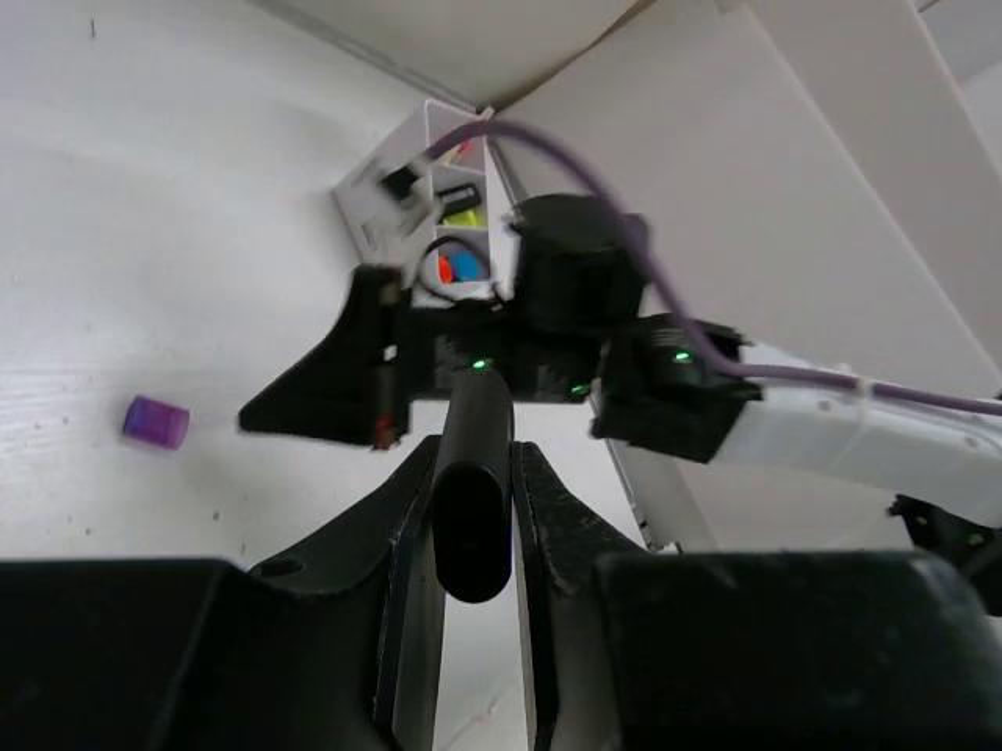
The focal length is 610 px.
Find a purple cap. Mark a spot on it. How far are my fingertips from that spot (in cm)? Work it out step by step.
Where the fingertips would meet: at (481, 451), depth ≈ 14.9 cm
Purple cap: at (158, 423), depth ≈ 36.0 cm
Forward = object depth - fingertip depth = 36.0 - 14.9 = 21.1 cm
Right of the fingertips ≈ -19.9 cm
Down from the fingertips ≈ 0.7 cm
Straight-line distance = √(forward² + right² + down²) = √(21.1² + (-19.9)² + 0.7²) = 29.0 cm
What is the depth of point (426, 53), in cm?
81.9
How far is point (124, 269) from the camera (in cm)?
39.3
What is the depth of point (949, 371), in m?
0.76
